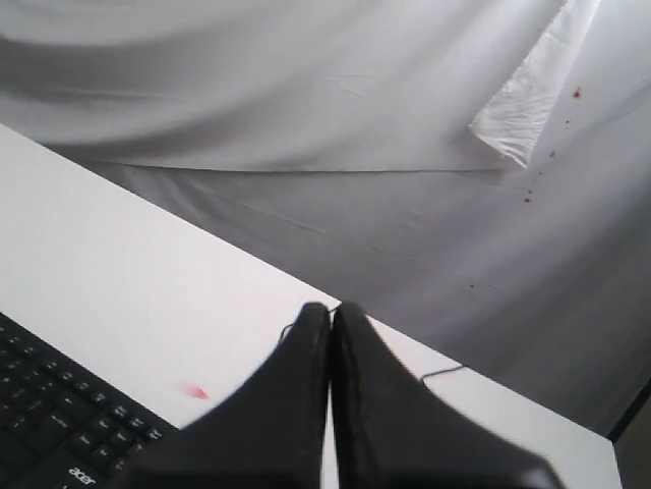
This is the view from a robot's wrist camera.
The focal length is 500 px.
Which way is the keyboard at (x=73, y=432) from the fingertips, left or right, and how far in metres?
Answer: Left 0.202m
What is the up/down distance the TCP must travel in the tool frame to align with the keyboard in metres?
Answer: Down 0.228m
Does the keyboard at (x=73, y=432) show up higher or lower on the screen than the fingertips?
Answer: Lower
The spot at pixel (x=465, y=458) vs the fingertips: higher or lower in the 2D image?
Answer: Lower
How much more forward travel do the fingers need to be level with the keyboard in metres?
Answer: Approximately 0.226m
